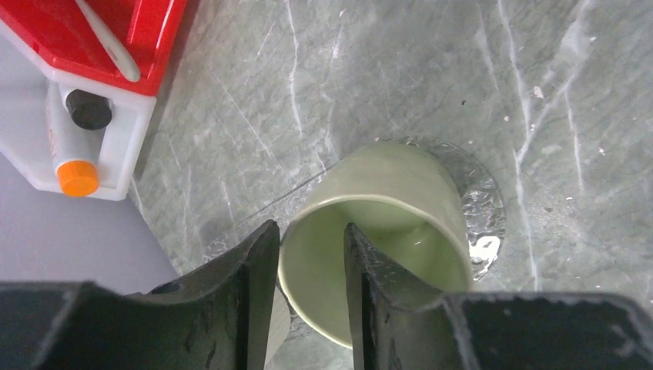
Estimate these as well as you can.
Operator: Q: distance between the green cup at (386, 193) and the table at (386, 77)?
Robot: 4.4 in
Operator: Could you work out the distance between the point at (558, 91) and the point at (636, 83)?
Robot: 1.2 in
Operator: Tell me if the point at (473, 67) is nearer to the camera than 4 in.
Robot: no
